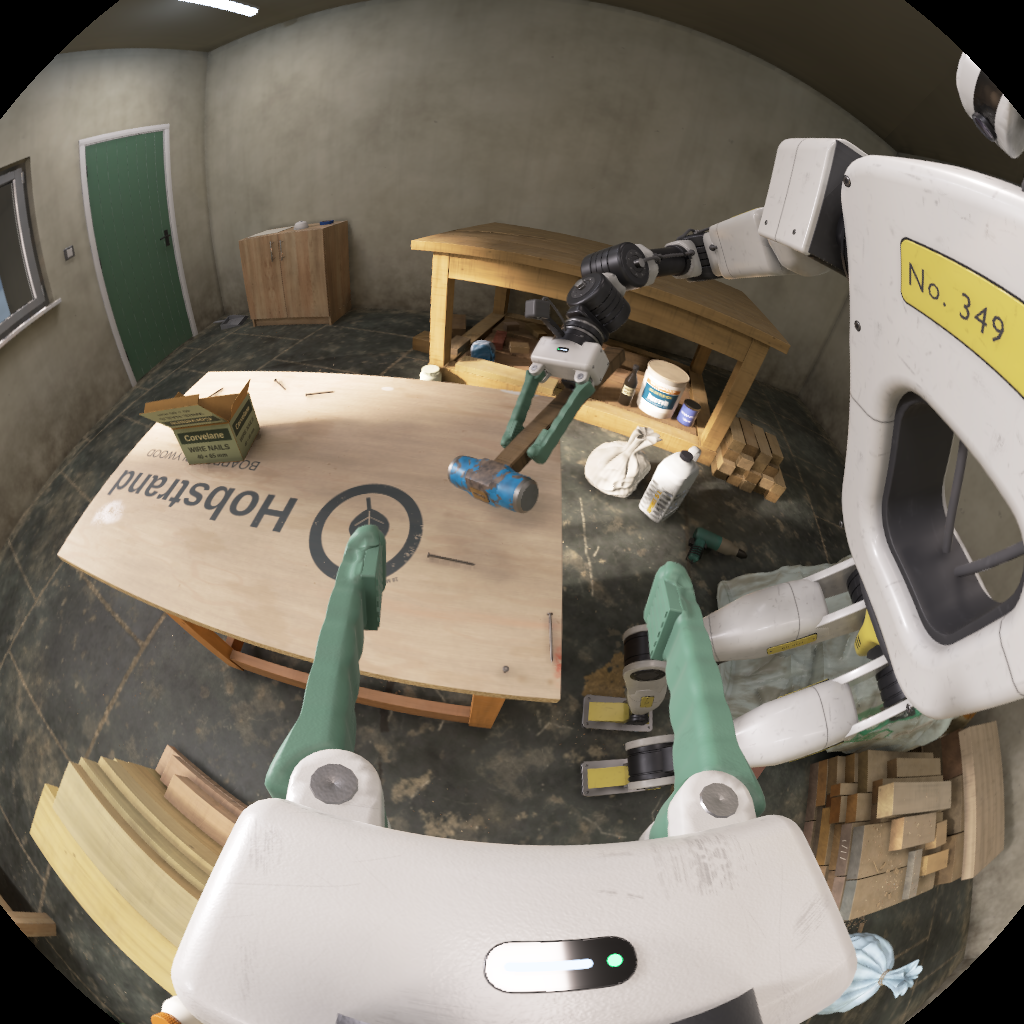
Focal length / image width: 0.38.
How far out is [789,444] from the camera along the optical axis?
2.312m

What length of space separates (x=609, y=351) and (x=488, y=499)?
350 mm

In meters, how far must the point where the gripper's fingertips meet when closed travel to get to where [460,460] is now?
0.331

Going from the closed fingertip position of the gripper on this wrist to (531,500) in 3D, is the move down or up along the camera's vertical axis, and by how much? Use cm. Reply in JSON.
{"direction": "up", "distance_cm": 4.2}

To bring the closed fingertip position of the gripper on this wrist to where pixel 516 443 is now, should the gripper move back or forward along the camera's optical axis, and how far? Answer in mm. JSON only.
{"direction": "forward", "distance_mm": 320}

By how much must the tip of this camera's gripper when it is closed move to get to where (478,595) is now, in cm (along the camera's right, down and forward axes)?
(-4.6, 7.4, 29.9)

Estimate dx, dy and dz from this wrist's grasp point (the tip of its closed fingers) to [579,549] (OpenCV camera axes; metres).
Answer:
(0.251, 0.113, 1.277)

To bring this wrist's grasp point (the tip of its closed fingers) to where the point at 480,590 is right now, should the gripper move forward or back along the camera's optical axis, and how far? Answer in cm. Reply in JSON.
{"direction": "forward", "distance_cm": 30.4}

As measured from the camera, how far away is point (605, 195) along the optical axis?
207.9 centimetres

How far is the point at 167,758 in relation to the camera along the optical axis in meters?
0.659

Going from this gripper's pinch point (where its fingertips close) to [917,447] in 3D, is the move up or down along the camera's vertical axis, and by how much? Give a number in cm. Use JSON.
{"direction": "up", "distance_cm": 10.3}

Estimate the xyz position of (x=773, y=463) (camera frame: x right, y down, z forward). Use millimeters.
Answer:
(1394, -259, 1740)

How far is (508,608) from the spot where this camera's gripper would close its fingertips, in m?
0.306

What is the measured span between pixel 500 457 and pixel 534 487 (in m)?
0.072

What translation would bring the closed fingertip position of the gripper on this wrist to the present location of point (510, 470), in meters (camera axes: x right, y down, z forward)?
(-0.006, -0.078, 0.279)

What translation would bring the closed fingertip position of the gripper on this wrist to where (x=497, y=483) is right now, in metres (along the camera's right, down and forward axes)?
(-0.021, -0.062, 0.267)

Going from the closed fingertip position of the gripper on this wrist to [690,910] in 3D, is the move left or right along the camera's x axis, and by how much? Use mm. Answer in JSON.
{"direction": "right", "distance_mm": 21}

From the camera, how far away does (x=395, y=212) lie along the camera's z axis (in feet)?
7.368

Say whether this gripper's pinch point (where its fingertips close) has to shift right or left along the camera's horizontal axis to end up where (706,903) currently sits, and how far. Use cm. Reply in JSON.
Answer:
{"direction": "right", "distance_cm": 2.4}
